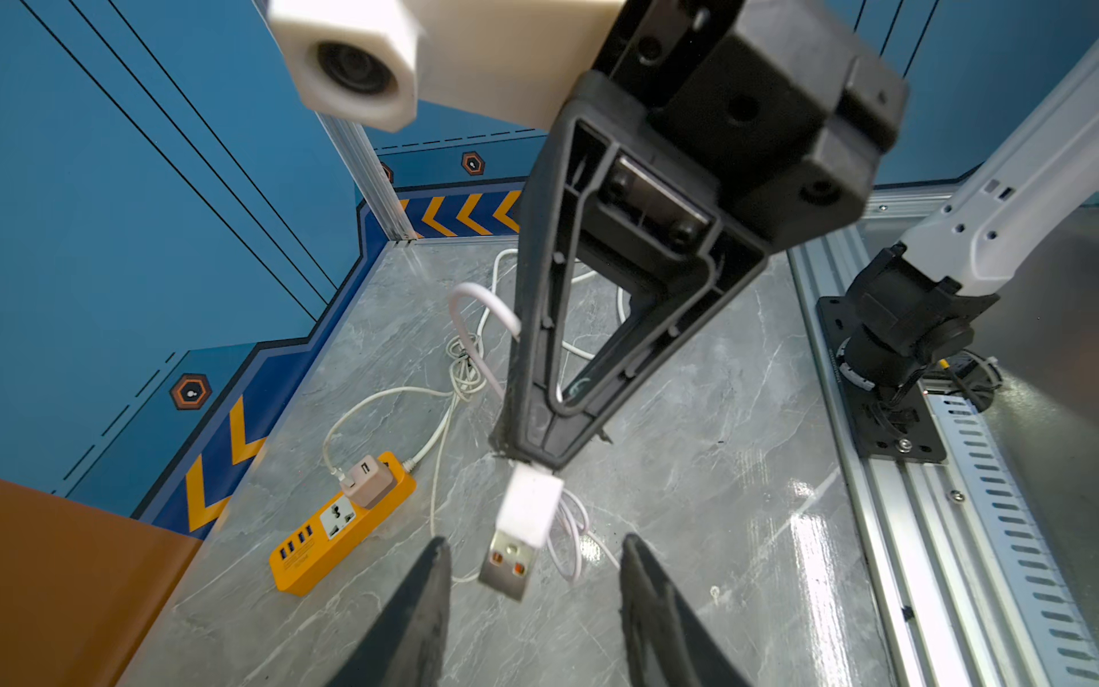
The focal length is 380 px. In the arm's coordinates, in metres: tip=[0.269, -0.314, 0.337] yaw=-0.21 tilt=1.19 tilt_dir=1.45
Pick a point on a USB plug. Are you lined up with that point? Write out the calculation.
USB plug: at (527, 505)
Where the gripper would land if lowered straight down: (538, 554)
Offset right in the picture ≈ -0.002 m
Offset up in the picture ≈ 0.010 m
Picture right, in the arm's axes = (cos(yaw), sin(yaw)) = (cos(-0.21), sin(-0.21)) = (0.978, -0.208)
Picture up, in the arm's axes = (-sin(yaw), cos(yaw)) = (0.208, 0.978)
Move = offset right * picture right + offset up * picture up = -0.002 * (0.978, -0.208) + 0.010 * (0.208, 0.978) = (0.000, 0.010) m
New position = tip + move = (0.269, -0.314) + (0.000, 0.010) = (0.269, -0.304) m
Distance to move = sqrt(0.000^2 + 0.010^2) = 0.010 m
Lined up (within 0.02 m)? 0.010 < 0.02, so yes
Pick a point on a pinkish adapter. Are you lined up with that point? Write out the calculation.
Pinkish adapter: at (365, 478)
Where the gripper would land if lowered straight down: (538, 554)
Offset right in the picture ≈ -0.239 m
Offset up in the picture ≈ 0.133 m
Picture right, in the arm's axes = (cos(yaw), sin(yaw)) = (cos(-0.21), sin(-0.21)) = (0.978, -0.208)
Picture up, in the arm's axes = (-sin(yaw), cos(yaw)) = (0.208, 0.978)
Move = offset right * picture right + offset up * picture up = -0.239 * (0.978, -0.208) + 0.133 * (0.208, 0.978) = (-0.206, 0.180) m
New position = tip + move = (0.269, -0.314) + (-0.206, 0.180) = (0.063, -0.134) m
Distance to move = sqrt((-0.206)^2 + 0.180^2) = 0.274 m
Lined up (within 0.02 m)? 0.274 >= 0.02, so no
